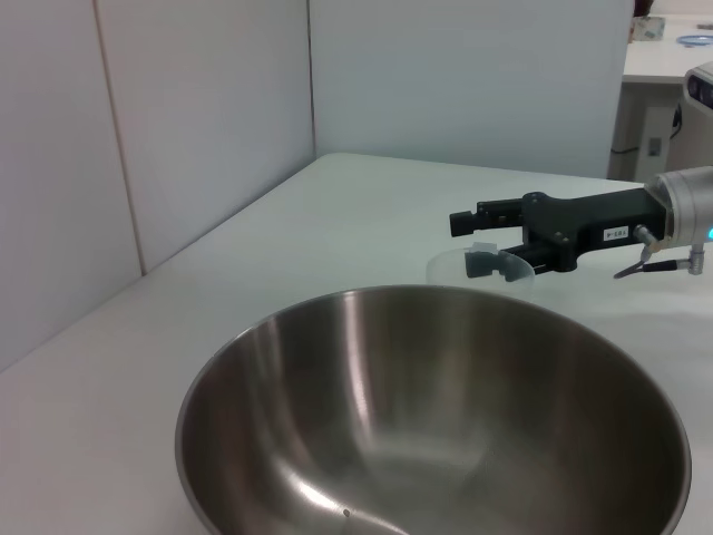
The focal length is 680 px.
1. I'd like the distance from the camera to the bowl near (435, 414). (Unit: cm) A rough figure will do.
40
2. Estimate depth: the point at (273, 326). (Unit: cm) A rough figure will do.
37
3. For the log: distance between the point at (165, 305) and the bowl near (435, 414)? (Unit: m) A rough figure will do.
0.27
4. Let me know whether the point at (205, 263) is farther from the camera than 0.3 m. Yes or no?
yes
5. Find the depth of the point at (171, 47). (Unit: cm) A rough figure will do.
61
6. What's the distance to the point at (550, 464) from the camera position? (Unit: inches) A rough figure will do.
14
